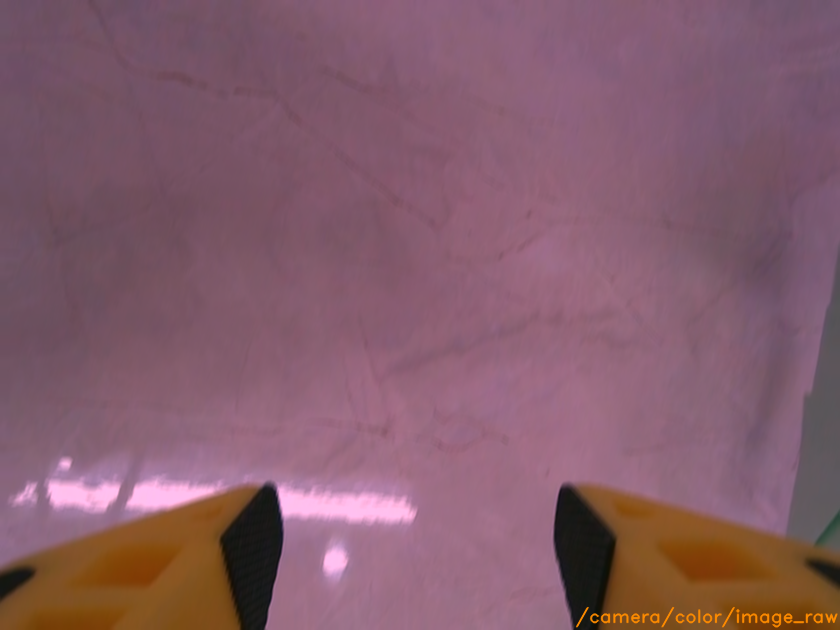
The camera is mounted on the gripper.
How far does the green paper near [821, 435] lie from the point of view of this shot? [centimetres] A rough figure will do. 31 cm
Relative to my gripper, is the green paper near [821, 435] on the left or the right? right
